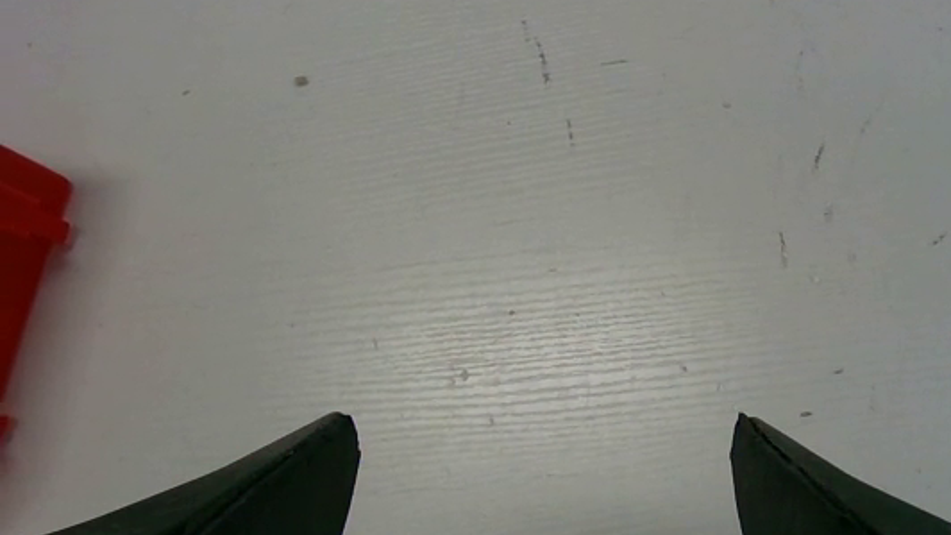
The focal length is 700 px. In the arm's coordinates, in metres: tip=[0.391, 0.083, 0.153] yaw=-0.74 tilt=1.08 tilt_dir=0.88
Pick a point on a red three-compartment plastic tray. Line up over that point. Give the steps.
Red three-compartment plastic tray: pixel (33, 194)
Where the gripper would land: (587, 462)
Error right in the image ≈ -0.236 m
Error up in the image ≈ 0.111 m
Image right, in the arm's axes = (cos(yaw), sin(yaw)) = (cos(-0.74), sin(-0.74)) = (0.738, -0.674)
Image up, in the arm's axes = (-sin(yaw), cos(yaw)) = (0.674, 0.738)
Move = error right · image right + error up · image up = -0.236 · (0.738, -0.674) + 0.111 · (0.674, 0.738) = (-0.099, 0.241) m
Goal = tip + move = (0.391, 0.083) + (-0.099, 0.241) = (0.292, 0.324) m
Distance to move = √((-0.099)² + 0.241²) = 0.261 m
Lined up before the move (within 0.02 m)? 0.261 ≥ 0.02, so no
